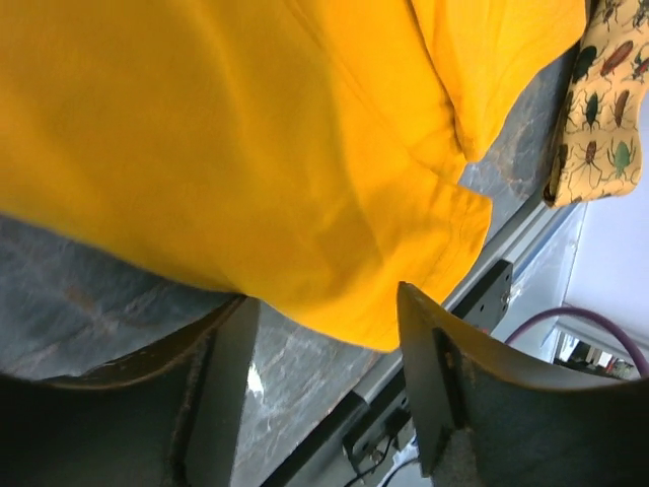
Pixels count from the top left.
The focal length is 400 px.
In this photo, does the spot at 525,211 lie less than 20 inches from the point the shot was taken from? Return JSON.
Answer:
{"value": true}
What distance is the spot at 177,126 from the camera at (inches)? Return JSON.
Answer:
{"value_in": 4.2}
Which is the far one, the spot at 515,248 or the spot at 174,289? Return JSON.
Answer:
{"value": "spot at 515,248"}
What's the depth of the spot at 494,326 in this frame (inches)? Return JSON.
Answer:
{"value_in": 14.0}
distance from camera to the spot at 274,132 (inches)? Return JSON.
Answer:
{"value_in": 5.0}
